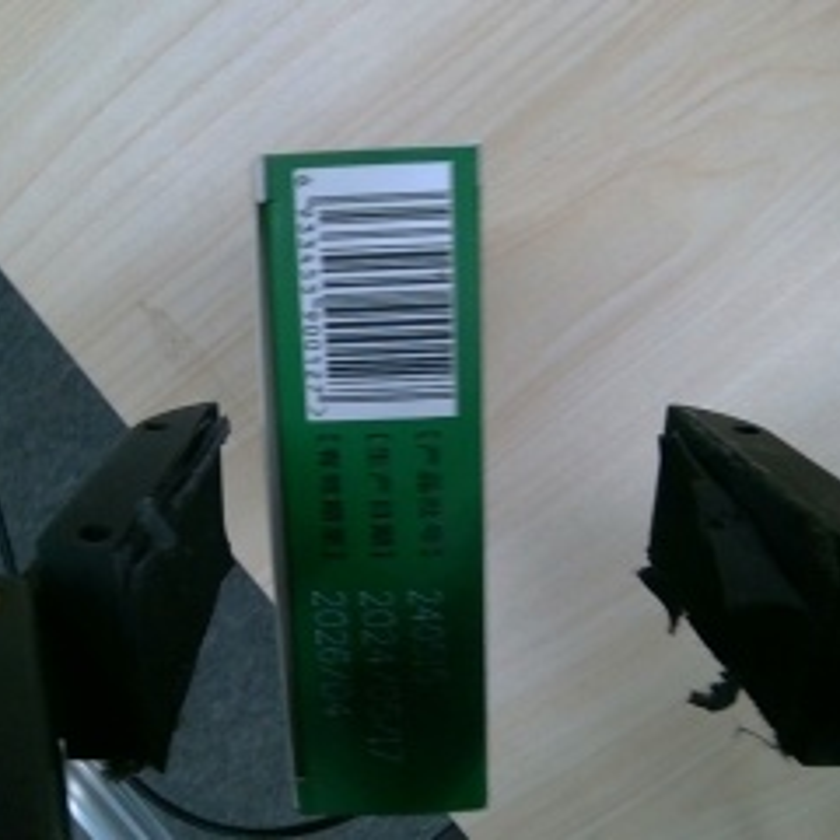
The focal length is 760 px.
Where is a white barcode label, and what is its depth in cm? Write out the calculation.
Position in the image: (376, 271)
Endpoints: (372, 165), (384, 417)
Size in the image = sqrt((384 - 372)^2 + (417 - 165)^2) = 252 px
Real size ≈ 3.1 cm
Depth = focal length * real size / size in the image = 760 * 3.1 / 252 = 9.3 cm
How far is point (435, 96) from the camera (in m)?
0.22
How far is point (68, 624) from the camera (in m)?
0.07
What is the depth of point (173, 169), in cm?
23.3
